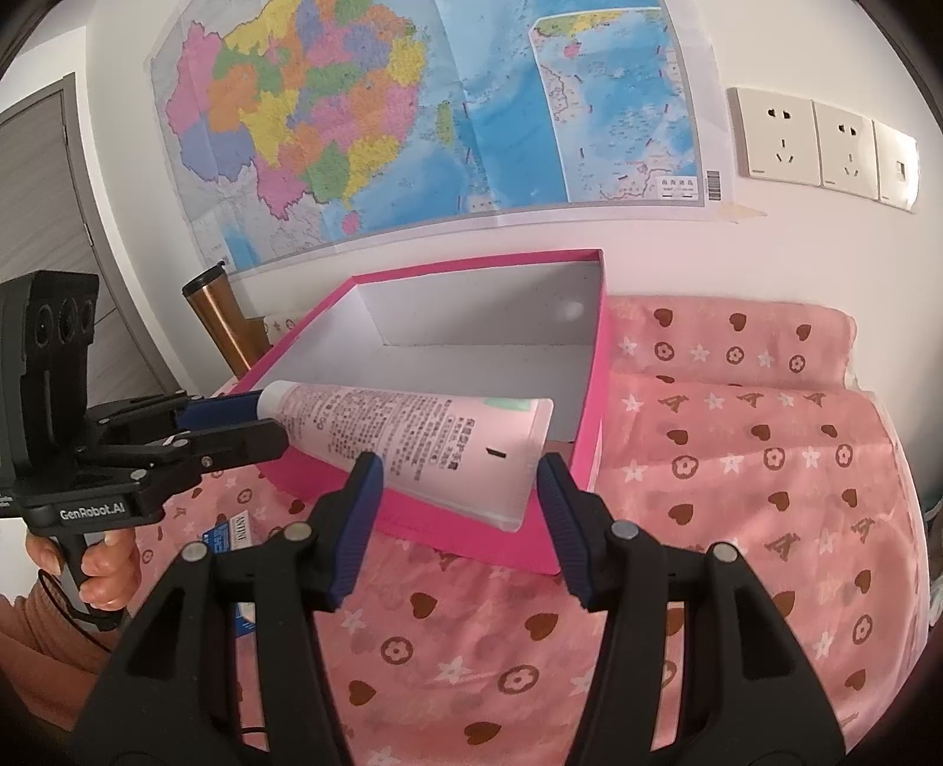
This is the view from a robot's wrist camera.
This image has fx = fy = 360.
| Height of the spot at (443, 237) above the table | 5.2 inches |
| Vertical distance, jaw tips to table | 4.8 inches |
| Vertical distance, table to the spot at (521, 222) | 5.4 inches |
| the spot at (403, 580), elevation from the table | 0.0 inches |
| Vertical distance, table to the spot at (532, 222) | 5.3 inches |
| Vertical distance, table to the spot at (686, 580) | 5.5 inches |
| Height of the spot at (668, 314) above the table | 1.9 inches |
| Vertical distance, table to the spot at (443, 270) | 4.2 inches |
